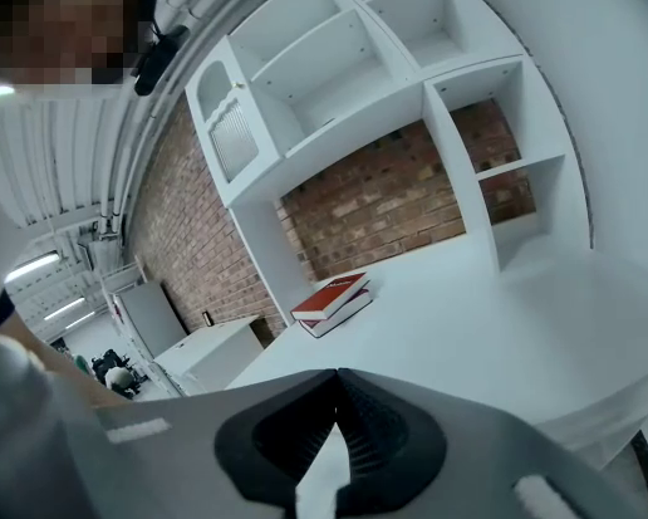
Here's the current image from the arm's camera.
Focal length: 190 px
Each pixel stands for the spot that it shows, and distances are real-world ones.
**how far is it pixel [289, 311] to pixel [275, 318]**
51.7 cm

**Depth reading at pixel [217, 307]?**
145.2 cm

**Camera-to-desk at pixel [499, 323] range? If it isn't there, say "n/a".**
24.3 cm

